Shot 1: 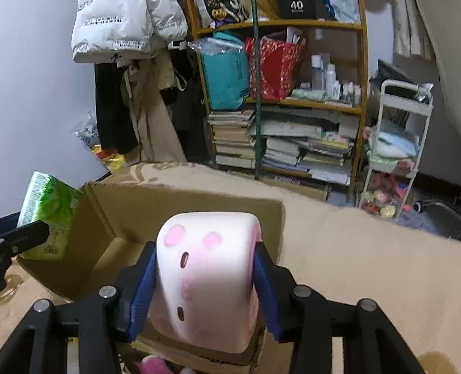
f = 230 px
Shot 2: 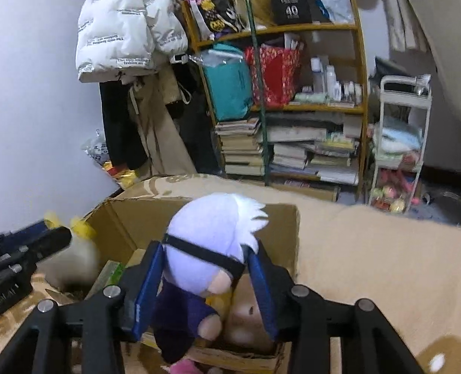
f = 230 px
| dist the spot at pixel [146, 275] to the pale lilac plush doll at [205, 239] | 3.6 cm |
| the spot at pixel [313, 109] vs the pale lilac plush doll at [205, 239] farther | the spot at pixel [313, 109] |
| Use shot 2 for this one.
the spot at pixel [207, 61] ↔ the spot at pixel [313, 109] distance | 46.1 cm |
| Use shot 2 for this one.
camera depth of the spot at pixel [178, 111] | 108.0 cm |
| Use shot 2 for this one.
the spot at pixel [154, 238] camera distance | 31.0 cm |
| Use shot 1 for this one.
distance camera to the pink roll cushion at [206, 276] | 9.3 cm |
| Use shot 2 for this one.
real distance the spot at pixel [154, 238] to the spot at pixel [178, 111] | 90.2 cm |
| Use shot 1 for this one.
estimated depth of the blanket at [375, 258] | 26.4 cm |
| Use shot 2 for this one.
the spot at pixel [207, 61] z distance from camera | 83.0 cm |
